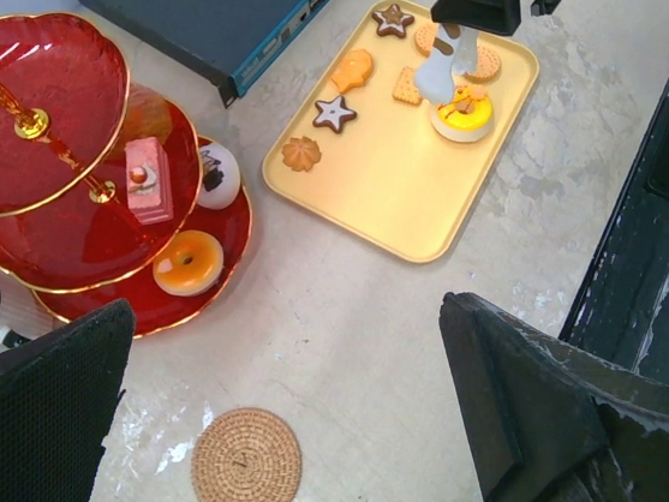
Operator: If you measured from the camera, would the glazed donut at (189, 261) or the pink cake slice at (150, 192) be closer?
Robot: Comparing how far the glazed donut at (189, 261) and the pink cake slice at (150, 192) are from the camera, the nearer is the pink cake slice.
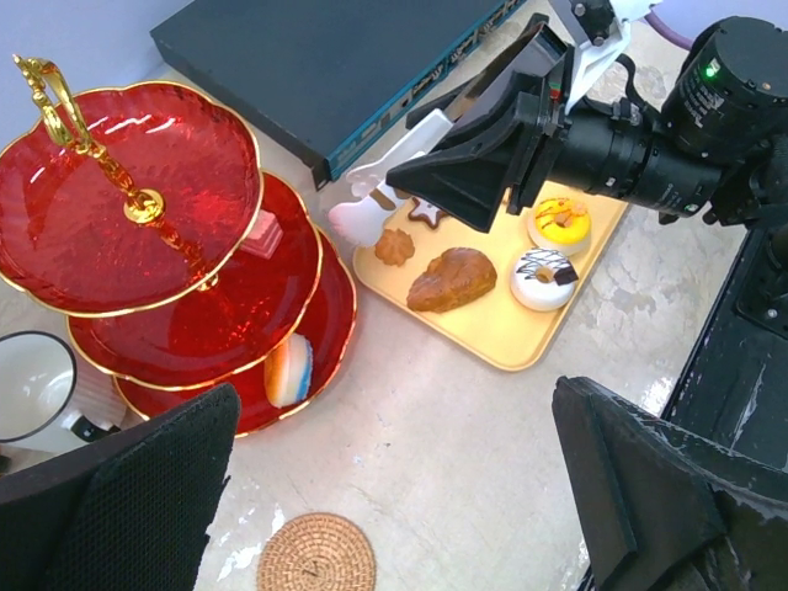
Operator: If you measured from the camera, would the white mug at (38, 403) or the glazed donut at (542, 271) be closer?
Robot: Comparing how far the white mug at (38, 403) and the glazed donut at (542, 271) are from the camera, the nearer is the white mug.
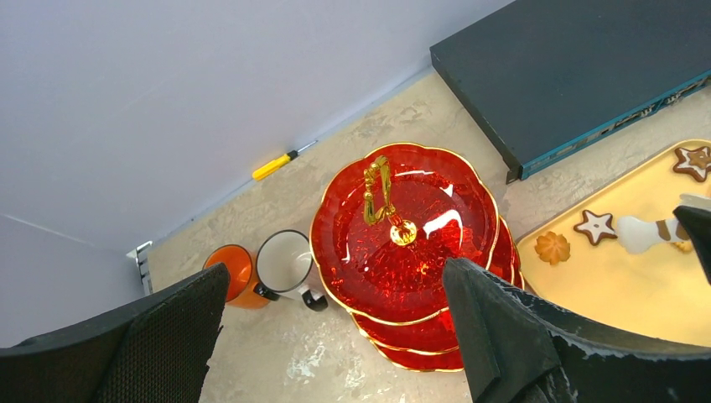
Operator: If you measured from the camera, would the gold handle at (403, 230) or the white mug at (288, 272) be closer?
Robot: Comparing how far the gold handle at (403, 230) and the white mug at (288, 272) are from the camera, the nearer is the gold handle.
